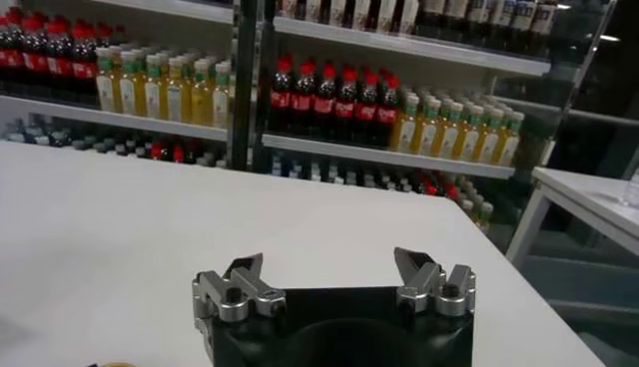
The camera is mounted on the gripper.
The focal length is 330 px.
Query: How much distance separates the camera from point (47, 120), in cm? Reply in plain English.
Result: The camera sees point (47, 120) at a depth of 123.5 cm.
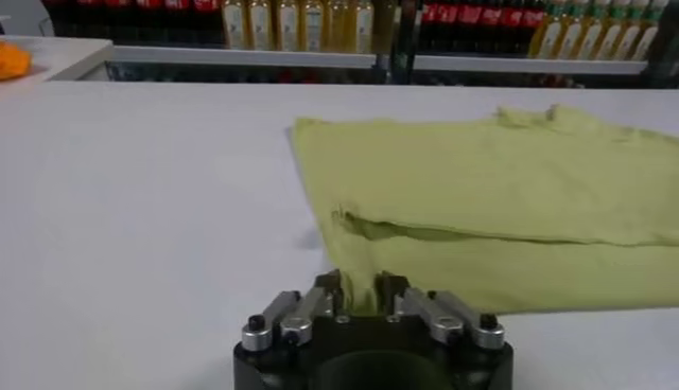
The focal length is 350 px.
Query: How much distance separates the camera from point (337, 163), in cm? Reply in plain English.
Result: The camera sees point (337, 163) at a depth of 36.8 cm.
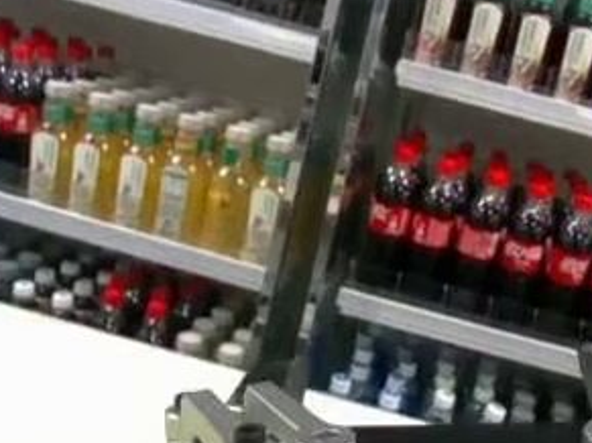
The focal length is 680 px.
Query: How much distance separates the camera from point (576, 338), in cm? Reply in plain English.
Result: The camera sees point (576, 338) at a depth of 97.6 cm.
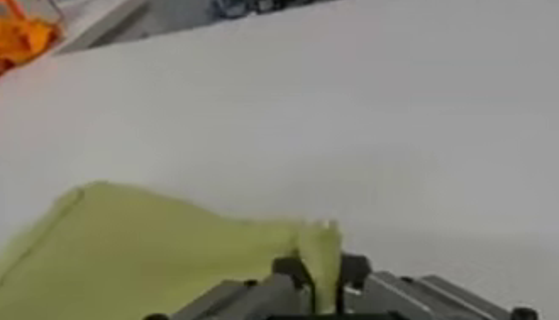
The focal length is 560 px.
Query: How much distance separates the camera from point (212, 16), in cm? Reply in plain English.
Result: The camera sees point (212, 16) at a depth of 141.5 cm.
